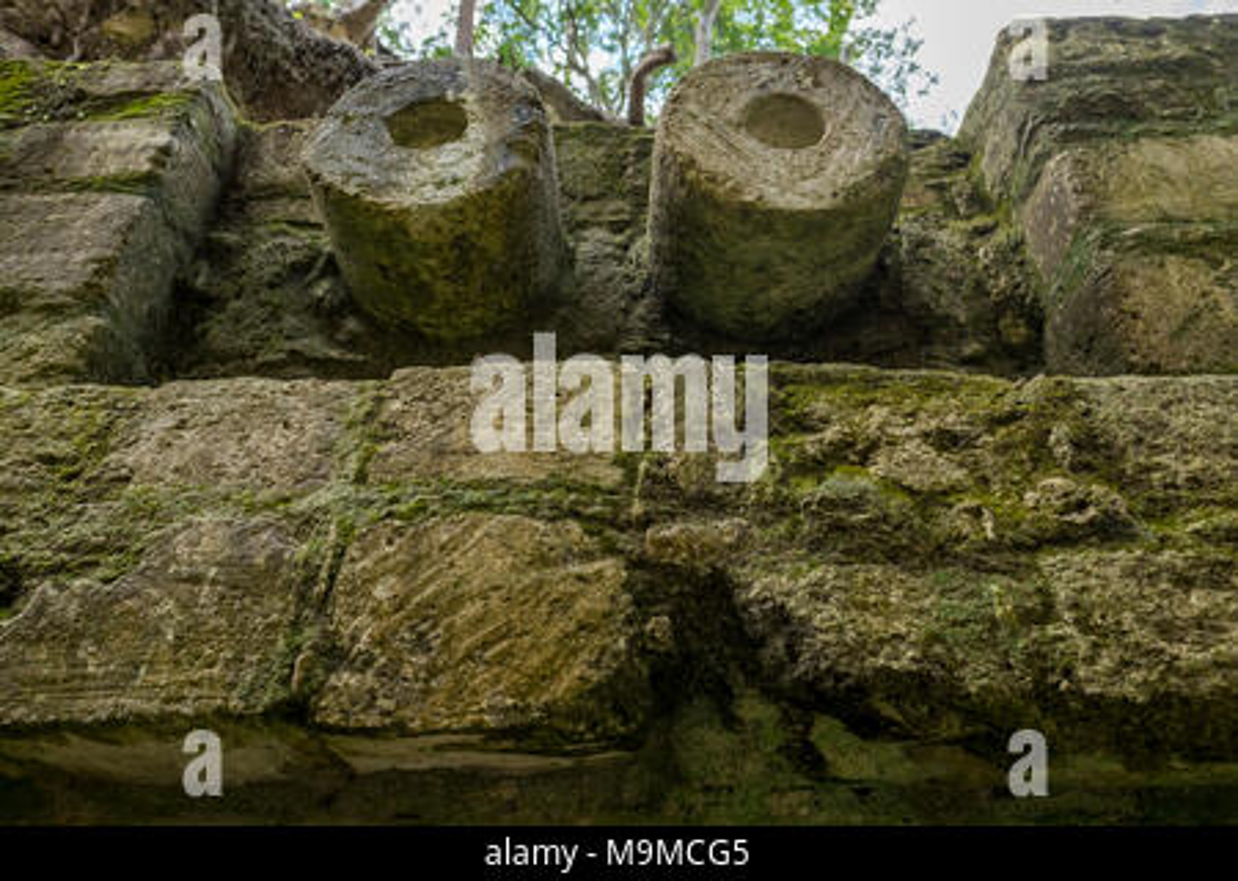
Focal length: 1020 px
<question>How far into the scene is the stone drum with hole at (774, 191), counting from the camera?</question>
<answer>The stone drum with hole at (774, 191) sits about 154 cm away.</answer>
<question>Measure the straight-line distance from the weathered stone block at (482, 631) to the stone drum with hole at (774, 191).</question>
<answer>They're about 82 cm apart.</answer>
<question>camera to point (111, 524) distance pls</question>
<answer>The depth is 125 cm.</answer>
<question>From where this photo was taken, how far away is point (777, 430)?</question>
<answer>Close to 133 cm.</answer>
<question>Has the weathered stone block at (482, 631) got more than 55 cm of space between it and the camera? Yes or no?</question>
<answer>Yes</answer>
<question>Determine whether point (735, 681) or point (210, 422) is closer to the camera.</question>
<answer>Pretty sure it's point (735, 681).</answer>
